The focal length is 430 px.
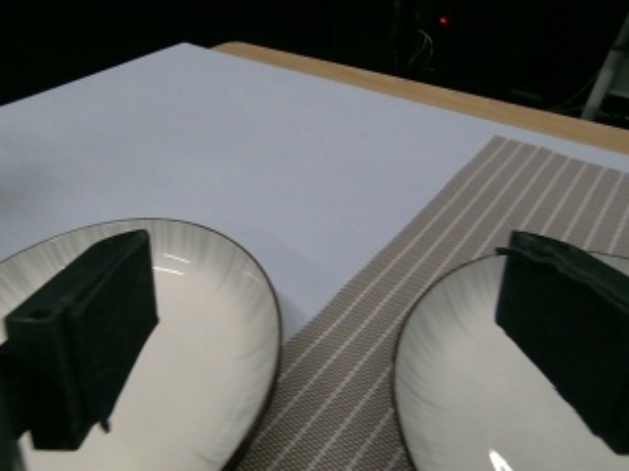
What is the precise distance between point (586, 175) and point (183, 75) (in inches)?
18.00

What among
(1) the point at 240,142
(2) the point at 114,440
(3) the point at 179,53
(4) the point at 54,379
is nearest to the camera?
(4) the point at 54,379

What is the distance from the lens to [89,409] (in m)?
0.065

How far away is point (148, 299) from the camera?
8.7 centimetres

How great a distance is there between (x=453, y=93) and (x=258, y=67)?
24.4 centimetres

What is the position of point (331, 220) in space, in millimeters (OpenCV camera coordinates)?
(11, -11, 310)

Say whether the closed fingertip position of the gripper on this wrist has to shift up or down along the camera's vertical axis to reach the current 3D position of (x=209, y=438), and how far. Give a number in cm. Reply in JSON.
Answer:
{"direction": "down", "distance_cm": 7.9}

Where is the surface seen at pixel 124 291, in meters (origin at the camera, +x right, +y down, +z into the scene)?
(-0.035, 0.010, 0.076)

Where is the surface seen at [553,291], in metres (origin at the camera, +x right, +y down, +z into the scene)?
(0.044, 0.010, 0.081)

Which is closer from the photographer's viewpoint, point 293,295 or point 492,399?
point 492,399

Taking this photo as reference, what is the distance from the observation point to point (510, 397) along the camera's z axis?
204 mm

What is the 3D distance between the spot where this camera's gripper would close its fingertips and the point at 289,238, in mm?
184

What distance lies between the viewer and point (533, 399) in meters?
0.203

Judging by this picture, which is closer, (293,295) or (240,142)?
(293,295)

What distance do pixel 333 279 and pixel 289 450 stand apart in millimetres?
106

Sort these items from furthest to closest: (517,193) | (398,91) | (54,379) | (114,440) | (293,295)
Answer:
(398,91), (517,193), (293,295), (114,440), (54,379)

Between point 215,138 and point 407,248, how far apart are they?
0.226 meters

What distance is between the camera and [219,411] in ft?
0.607

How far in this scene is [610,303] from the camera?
6.9cm

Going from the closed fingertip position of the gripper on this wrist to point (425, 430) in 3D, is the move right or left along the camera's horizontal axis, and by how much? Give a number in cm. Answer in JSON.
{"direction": "right", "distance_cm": 4.6}

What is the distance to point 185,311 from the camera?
23.2 cm

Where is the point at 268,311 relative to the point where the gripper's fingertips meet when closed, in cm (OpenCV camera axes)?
(-2.4, 2.9, 8.6)

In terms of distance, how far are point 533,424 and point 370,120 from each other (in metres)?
0.309

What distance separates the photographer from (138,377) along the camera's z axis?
21.0 centimetres

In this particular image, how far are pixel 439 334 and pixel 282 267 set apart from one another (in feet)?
0.347

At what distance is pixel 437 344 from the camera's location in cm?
21.4

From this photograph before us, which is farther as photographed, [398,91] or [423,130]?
[398,91]
